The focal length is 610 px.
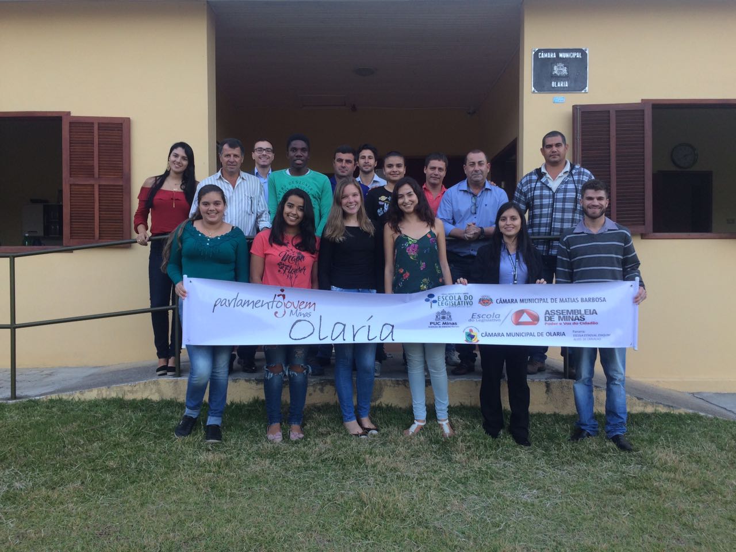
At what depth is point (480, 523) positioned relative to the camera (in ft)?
9.09

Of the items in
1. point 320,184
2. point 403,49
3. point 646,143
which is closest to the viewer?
point 320,184

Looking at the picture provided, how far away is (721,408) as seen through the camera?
4660mm

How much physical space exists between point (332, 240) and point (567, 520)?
6.60 ft

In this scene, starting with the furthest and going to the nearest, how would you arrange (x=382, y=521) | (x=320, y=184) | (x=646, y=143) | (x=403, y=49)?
(x=403, y=49)
(x=646, y=143)
(x=320, y=184)
(x=382, y=521)

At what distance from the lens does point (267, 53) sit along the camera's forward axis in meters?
6.90

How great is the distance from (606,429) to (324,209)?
2.40 m

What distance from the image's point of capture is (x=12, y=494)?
2994 millimetres

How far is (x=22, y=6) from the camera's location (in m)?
5.43

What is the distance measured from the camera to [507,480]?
3.21 meters

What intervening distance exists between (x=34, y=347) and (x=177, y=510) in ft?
11.1

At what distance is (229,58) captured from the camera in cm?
709

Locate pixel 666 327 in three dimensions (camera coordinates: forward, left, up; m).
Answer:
(5.42, -2.67, -0.46)

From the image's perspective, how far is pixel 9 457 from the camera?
3.38 meters

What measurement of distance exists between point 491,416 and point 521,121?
2.91m

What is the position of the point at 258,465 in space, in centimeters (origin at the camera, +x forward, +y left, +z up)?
(335, 61, -105)

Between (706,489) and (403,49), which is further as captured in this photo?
(403,49)

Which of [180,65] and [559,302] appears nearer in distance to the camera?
[559,302]

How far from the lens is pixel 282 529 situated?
2.69 metres

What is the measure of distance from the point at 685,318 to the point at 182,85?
4.97 metres

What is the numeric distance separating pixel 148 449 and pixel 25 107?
368 cm

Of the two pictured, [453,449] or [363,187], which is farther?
[363,187]

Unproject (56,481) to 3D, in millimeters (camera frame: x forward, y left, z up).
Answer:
(3137, 1614, -1065)
